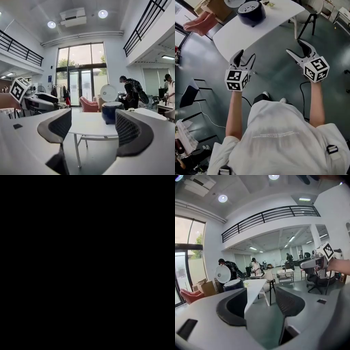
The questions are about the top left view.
Q1. Which is further into the scene, the cooker at pixel <111, 112> or the point at <46, 74>?
A1. Probably the point at <46, 74>.

Q2. Where along the depth axis is the point at <68, 95>, counting from the camera, in cm? No need to be exact.
A2. The point at <68, 95> sits about 363 cm away.

Q3. camera to the point at <110, 74> distance pls
Use cm. No need to be exact.
A3. I'd estimate 336 cm.

Q4. From the camera, how far is the point at <123, 62>, in cm? No need to be exact.
A4. I'd estimate 321 cm.

